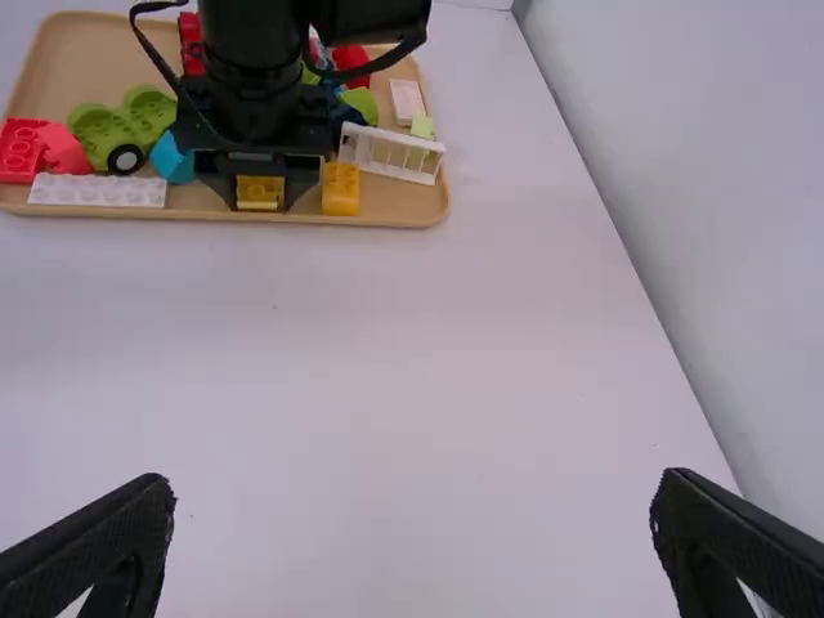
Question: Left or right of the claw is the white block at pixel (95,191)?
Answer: Left.

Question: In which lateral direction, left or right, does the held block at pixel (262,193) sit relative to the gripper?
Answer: Left.

